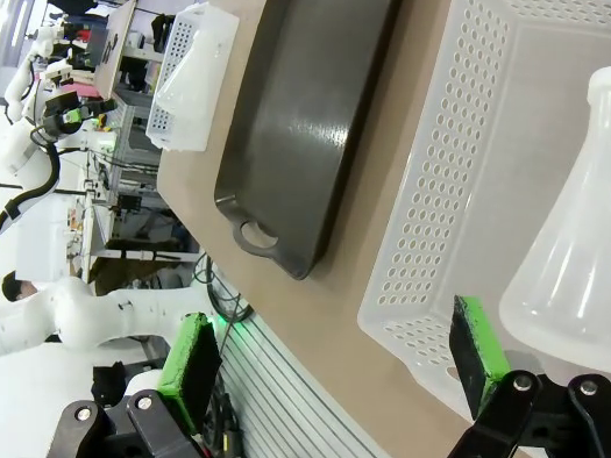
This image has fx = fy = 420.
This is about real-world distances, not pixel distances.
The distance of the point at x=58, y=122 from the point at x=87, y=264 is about 195.0 cm.
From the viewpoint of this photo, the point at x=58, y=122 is 71.4 cm away.
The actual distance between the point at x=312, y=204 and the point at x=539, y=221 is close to 27.6 cm.
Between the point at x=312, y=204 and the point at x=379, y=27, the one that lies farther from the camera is the point at x=312, y=204.
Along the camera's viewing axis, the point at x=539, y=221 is 28.0 cm out.
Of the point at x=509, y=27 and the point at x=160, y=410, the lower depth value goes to the point at x=160, y=410.
